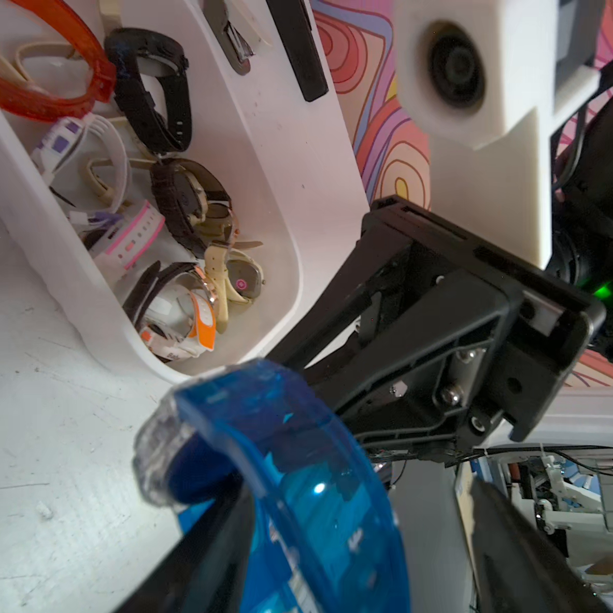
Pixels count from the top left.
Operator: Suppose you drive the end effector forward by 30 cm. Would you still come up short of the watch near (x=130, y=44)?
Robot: No
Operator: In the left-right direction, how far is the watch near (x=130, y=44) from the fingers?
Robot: Left 141 mm
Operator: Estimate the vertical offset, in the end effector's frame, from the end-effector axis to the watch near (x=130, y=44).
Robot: Up 127 mm
